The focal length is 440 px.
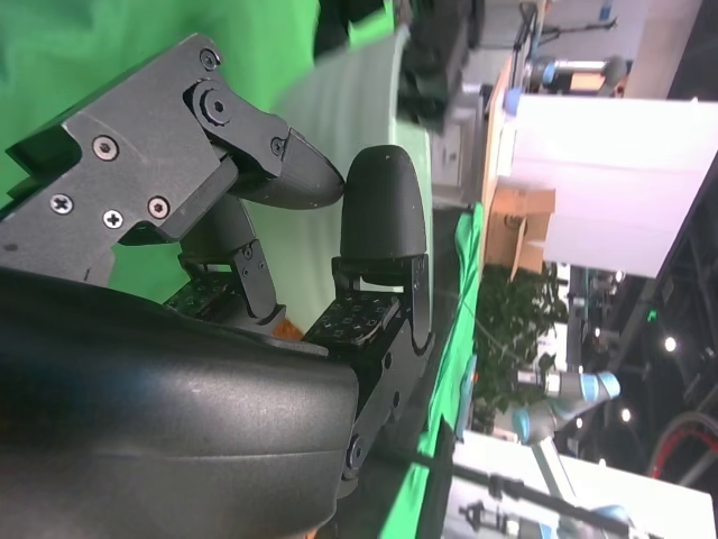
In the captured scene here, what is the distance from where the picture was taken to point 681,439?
471.8 cm

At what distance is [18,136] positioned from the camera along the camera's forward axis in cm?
20.1

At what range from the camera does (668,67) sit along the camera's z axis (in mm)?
4259

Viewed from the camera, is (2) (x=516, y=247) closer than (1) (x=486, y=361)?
Yes

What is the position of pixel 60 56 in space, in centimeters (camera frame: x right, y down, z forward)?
(-15.2, -10.5, 21.5)

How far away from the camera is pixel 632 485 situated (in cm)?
176.7

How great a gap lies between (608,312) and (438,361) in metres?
5.626

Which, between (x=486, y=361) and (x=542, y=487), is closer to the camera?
(x=542, y=487)

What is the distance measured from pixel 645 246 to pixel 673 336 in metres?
3.333

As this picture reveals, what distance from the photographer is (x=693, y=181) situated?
2165 mm

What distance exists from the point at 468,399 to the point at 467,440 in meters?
0.353

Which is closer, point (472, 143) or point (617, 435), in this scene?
point (472, 143)

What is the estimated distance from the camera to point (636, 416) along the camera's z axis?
18.307 feet

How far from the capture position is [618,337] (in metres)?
5.840

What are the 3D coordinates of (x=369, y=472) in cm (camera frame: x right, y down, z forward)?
(0.8, 41.0, 87.0)

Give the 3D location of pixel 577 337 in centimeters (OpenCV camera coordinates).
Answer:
(290.3, 95.2, 593.9)

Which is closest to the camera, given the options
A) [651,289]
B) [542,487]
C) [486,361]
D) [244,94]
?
[244,94]

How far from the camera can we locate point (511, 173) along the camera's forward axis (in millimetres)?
2366

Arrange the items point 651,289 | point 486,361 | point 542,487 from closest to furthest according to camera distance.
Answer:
point 542,487 < point 486,361 < point 651,289

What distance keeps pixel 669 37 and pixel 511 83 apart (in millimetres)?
3122

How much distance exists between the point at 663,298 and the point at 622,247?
3572 millimetres

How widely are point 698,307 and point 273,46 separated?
554.4cm

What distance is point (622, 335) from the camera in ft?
19.088
